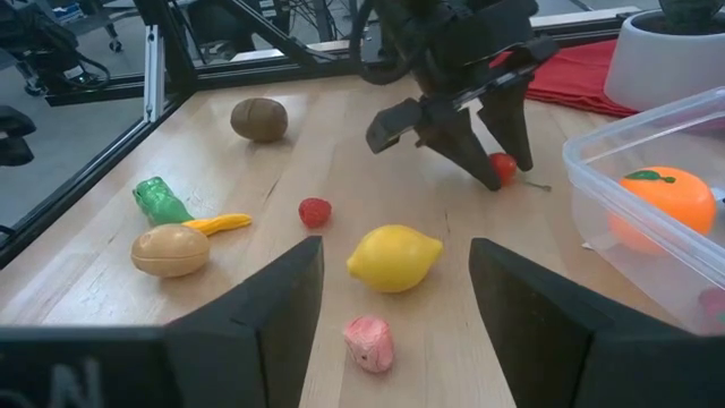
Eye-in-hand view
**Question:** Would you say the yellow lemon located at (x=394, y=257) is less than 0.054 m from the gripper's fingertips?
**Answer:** Nope

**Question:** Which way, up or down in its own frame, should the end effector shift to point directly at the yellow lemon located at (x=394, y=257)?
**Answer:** Down

